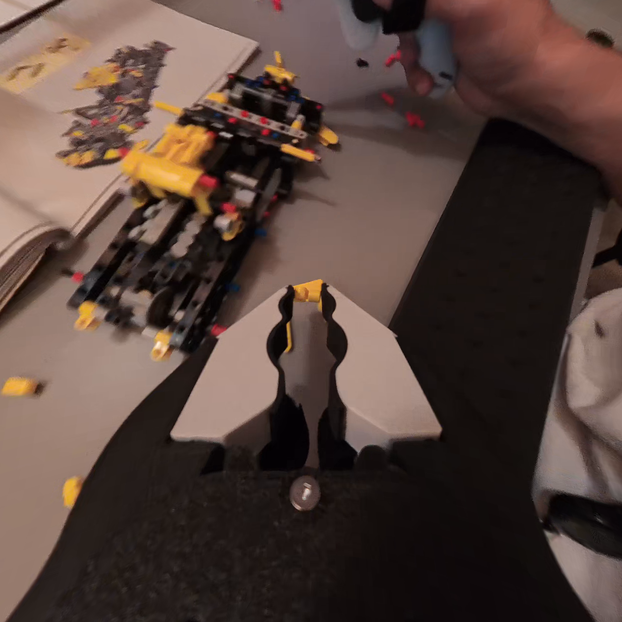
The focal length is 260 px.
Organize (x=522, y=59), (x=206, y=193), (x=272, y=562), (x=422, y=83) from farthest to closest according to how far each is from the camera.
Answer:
1. (x=422, y=83)
2. (x=522, y=59)
3. (x=206, y=193)
4. (x=272, y=562)

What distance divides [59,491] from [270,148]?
0.242m

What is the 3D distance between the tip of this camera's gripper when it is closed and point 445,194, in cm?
16.7

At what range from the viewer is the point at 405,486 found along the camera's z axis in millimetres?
51

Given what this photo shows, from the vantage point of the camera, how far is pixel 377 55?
11.13 inches

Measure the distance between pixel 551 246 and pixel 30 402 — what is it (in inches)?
13.97

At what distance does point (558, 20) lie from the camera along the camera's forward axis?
0.569 feet

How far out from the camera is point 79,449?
149mm

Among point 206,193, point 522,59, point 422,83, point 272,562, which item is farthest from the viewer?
point 422,83

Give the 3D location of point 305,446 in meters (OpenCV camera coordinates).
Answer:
(-0.003, 0.082, 0.159)

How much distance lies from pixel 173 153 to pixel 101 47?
0.778 ft

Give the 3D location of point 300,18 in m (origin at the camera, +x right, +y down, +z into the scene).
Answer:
(-0.012, -0.326, 0.292)

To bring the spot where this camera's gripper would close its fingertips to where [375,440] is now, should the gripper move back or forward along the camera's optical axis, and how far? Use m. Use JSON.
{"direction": "back", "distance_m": 0.087}

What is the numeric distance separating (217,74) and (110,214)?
0.175m

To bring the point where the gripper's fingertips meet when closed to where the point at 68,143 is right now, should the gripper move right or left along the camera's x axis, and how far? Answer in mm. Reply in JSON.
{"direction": "left", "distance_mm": 194}

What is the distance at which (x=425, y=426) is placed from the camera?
6.6 centimetres

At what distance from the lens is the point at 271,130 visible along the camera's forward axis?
0.202m

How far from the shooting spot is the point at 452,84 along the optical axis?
228 millimetres

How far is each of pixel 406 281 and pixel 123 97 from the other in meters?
0.292

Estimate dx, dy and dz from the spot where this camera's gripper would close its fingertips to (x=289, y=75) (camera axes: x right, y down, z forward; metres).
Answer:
(-0.018, -0.180, 0.062)

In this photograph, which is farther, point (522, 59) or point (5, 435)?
point (522, 59)

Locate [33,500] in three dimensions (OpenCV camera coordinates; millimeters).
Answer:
(-149, 102, 140)

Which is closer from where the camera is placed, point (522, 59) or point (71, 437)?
point (71, 437)

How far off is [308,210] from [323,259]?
4.6 cm

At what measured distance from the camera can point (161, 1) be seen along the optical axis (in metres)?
0.281

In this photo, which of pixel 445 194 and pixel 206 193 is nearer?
pixel 206 193

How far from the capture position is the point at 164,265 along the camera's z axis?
15.4cm
